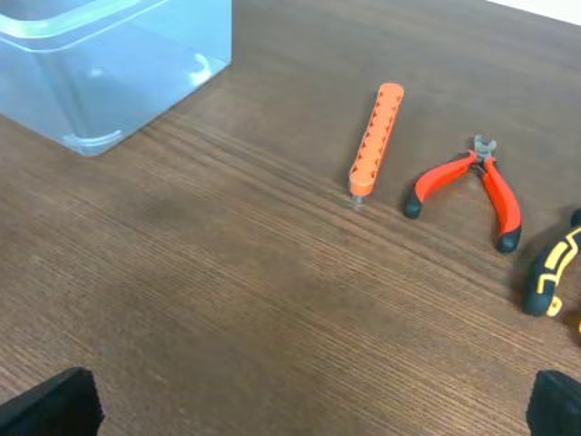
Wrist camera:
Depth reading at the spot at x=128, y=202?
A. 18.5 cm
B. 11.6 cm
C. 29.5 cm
C
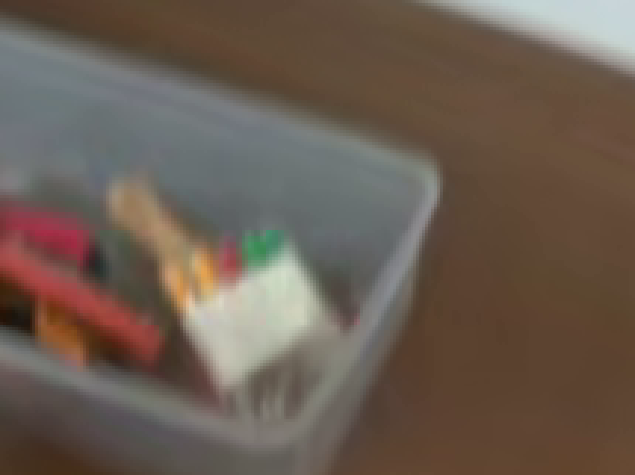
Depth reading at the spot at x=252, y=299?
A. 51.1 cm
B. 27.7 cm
A
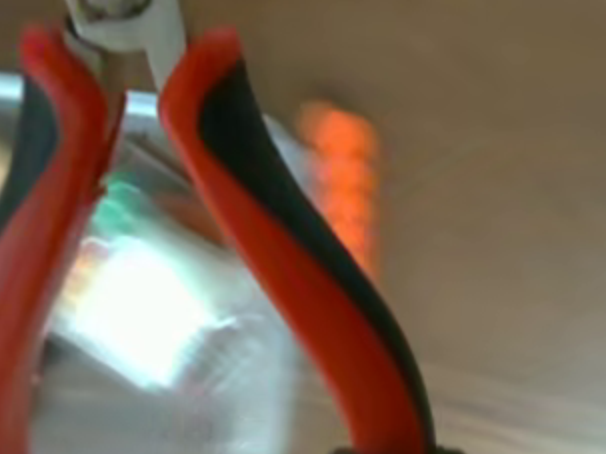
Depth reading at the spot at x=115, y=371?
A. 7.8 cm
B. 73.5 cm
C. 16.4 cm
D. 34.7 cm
D
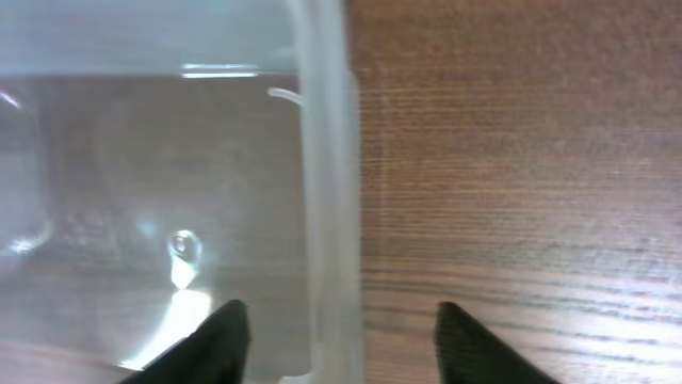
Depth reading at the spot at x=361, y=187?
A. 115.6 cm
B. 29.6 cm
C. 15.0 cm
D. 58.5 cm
C
